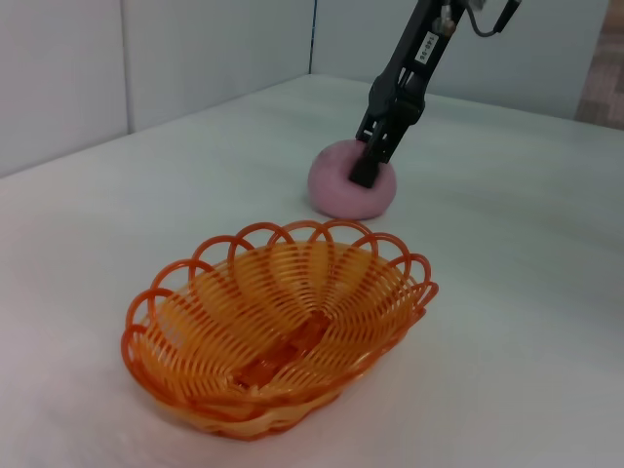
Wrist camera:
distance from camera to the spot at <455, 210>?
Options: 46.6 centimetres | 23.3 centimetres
46.6 centimetres
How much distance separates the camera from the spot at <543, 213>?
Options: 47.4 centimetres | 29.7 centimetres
47.4 centimetres
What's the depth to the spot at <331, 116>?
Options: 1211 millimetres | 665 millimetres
665 millimetres
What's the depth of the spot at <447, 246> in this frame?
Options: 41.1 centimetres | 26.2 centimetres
41.1 centimetres
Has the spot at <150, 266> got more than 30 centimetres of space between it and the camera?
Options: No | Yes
Yes
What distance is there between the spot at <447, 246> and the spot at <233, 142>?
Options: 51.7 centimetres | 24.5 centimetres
24.5 centimetres
